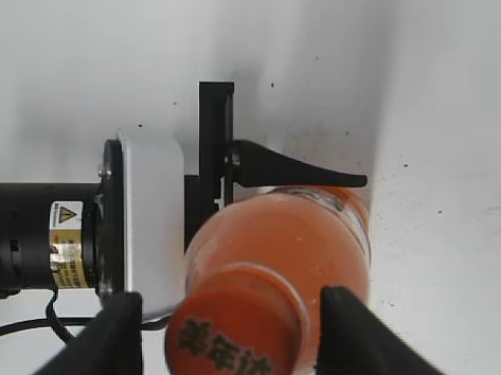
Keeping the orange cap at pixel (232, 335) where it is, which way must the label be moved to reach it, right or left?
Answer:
right
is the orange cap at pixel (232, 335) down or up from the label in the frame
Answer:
down
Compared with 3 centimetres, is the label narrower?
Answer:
yes
